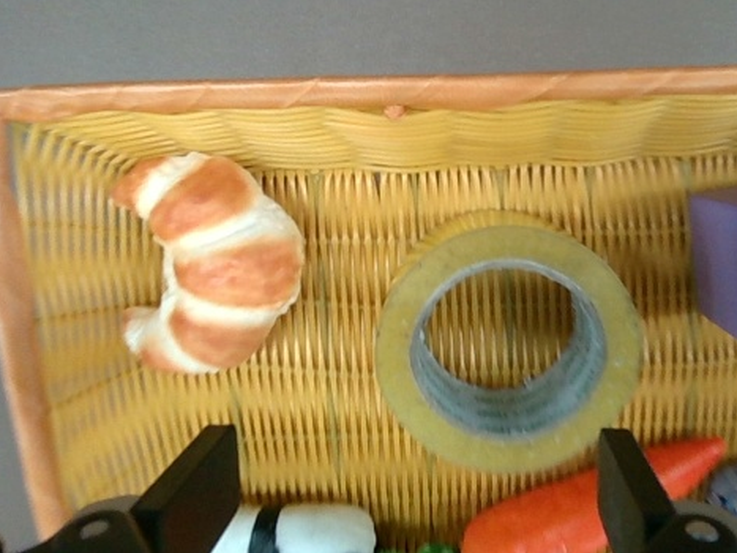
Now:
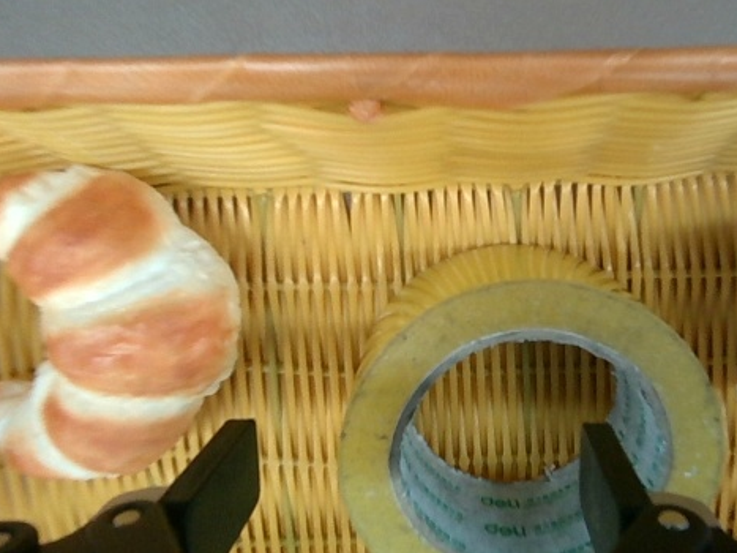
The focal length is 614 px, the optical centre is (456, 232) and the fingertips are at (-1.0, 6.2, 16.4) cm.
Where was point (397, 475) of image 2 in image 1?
[414, 364]
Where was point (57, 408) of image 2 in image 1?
[182, 317]
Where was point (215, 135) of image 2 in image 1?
[291, 129]
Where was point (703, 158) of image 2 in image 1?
[633, 146]
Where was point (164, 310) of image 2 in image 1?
[257, 248]
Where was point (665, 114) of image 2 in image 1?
[595, 114]
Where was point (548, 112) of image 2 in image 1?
[517, 113]
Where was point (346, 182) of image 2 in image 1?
[377, 164]
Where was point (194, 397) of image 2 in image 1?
[274, 312]
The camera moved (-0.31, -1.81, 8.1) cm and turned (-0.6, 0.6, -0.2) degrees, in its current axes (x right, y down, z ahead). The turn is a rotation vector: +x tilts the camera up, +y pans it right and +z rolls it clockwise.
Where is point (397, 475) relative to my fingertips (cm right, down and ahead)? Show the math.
Match in image 1: (414, 364)
Lens distortion: small
With the camera's turn undone = (414, 364) rotated by (0.6, -0.6, 0.2) degrees = (407, 357)
Disparity in y = 357 - 475 = -118 px
Pixels from centre = 357 - 232 = 125 px
Depth = (focal length × move down - pixels from centre × move ahead) / disparity = (614 × (-1.81) - 125 × 8.1) / (-118) = (-1111.34 - 1012.5) / (-118) = -2123.84 / (-118) = 18.0 cm
Right of the camera = (x - centre x) × depth / focal length = (397 - 456) × 18.0 / 614 = -1.7 cm
Down from the camera = (y - centre y) × depth / focal length = (475 - 232) × 18.0 / 614 = 7.1 cm
From the fingertips = (right, down, depth) - fingertips = (-1.7, 7.1, 18.0) - (-1.0, 6.2, 16.4) = (-0.7, 0.9, 1.6) cm
Between the fingers? maybe
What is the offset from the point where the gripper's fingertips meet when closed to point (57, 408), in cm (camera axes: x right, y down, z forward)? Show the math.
Match in image 1: (182, 317)
Lens distortion: small
With the camera's turn undone = (182, 317) rotated by (0.6, -0.6, 0.2) degrees = (174, 310)
Disparity in x = 174 - 57 = 117 px
Pixels from centre = 174 - 456 = -282 px
Depth = (focal length × move right - pixels from centre × move ahead) / disparity = (614 × (-0.31) - (-282) × 8.1) / 117 = (-190.34 - (-2284.2)) / 117 = 2093.86 / 117 = 17.9 cm
Right of the camera ≈ -11.8 cm
Down from the camera ≈ 5.2 cm
From the fingertips = (right, down, depth) - fingertips = (-11.8, 5.2, 17.9) - (-1.0, 6.2, 16.4) = (-10.8, -1.0, 1.5) cm
Between the fingers? no
